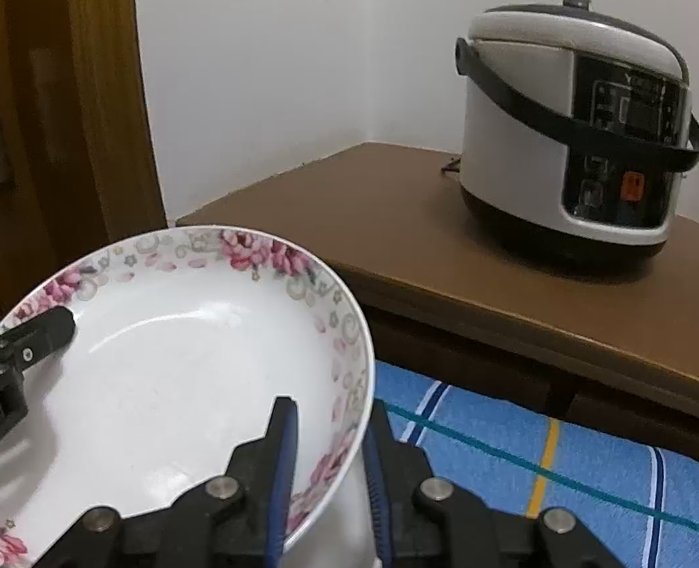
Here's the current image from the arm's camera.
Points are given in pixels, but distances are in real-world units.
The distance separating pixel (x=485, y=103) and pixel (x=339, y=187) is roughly 218 mm.
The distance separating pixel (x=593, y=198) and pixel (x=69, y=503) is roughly 339 mm.
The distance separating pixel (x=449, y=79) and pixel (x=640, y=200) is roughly 409 mm.
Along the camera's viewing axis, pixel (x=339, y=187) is 460 mm out.
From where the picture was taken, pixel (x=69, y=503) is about 104 mm away.
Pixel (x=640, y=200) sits 238 mm from the camera.
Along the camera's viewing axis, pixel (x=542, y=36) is 215 mm out.
